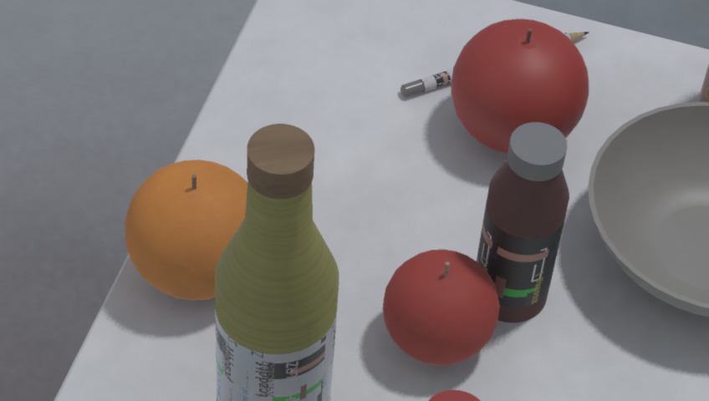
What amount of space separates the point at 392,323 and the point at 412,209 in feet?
0.383

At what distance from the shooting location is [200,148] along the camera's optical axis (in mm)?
1096

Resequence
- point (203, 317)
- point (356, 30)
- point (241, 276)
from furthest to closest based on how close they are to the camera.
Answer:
1. point (356, 30)
2. point (203, 317)
3. point (241, 276)

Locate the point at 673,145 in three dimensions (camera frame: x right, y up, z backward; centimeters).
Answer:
(19.3, 3.3, -108.4)

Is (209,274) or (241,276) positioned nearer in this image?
(241,276)

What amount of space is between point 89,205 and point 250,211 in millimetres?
1145

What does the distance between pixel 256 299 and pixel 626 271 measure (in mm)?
260

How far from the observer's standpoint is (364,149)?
3.616 feet

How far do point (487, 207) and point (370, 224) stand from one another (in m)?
0.112

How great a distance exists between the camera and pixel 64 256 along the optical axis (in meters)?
1.887

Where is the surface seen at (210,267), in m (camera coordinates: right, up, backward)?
(-0.079, -0.037, -0.976)

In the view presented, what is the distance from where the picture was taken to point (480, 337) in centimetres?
97.2

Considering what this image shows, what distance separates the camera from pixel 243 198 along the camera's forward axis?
98.8cm

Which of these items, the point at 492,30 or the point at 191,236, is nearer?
the point at 191,236

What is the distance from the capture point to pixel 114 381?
38.74 inches

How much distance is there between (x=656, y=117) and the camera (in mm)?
1073

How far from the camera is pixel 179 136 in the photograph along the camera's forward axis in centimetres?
200.3
